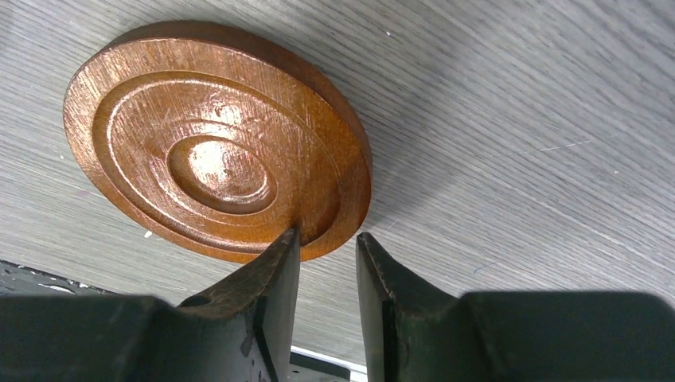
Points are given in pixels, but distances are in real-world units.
The straight-line distance between the point at (102,278) and the point at (593,79) is 11 inches.
The distance from the camera to the point at (193,364) is 2 inches.
In camera coordinates, the point at (593,79) has a depth of 4 inches.
The point at (587,217) and the point at (673,216) sit about 1 inch from each other.
The point at (346,87) lies at a distance from the point at (193,364) of about 3 inches.
Between the point at (346,87) and the point at (673,216), the one lying at greater depth is the point at (673,216).
Comparing the point at (587,217) and the point at (102,278), the more distant object is the point at (102,278).
